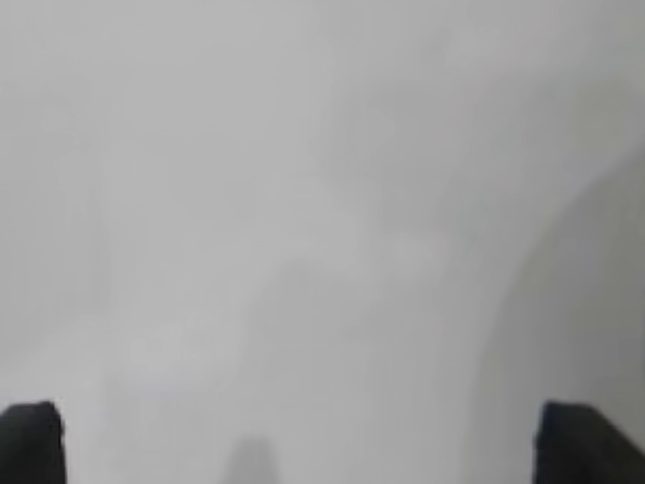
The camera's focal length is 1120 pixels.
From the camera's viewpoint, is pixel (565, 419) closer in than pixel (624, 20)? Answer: Yes.
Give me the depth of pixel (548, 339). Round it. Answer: About 0.29 m.
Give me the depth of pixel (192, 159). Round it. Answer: About 0.28 m.
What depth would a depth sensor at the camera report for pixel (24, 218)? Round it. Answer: About 0.27 m.
